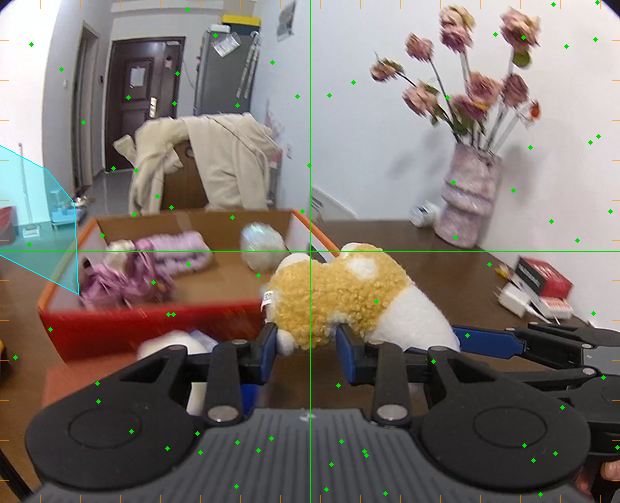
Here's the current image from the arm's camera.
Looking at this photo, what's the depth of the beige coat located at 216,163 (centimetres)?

approximately 92.1 centimeters

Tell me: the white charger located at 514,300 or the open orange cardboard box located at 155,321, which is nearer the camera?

the open orange cardboard box

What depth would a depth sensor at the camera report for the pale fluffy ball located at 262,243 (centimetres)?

approximately 38.6 centimeters

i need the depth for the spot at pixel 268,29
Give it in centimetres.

approximately 195.6 centimeters

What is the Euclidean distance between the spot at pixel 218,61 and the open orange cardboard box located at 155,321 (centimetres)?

approximately 283.4 centimeters

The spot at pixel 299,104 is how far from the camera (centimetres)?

approximately 155.3 centimeters

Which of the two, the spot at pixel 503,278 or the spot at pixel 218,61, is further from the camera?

the spot at pixel 218,61

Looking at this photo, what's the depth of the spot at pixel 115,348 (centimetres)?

approximately 20.6 centimeters

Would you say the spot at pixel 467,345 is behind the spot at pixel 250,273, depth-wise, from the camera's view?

no

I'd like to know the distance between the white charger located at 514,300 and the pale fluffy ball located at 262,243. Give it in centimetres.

approximately 41.4 centimeters

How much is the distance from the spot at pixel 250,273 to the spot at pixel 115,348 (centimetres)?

approximately 21.9 centimeters

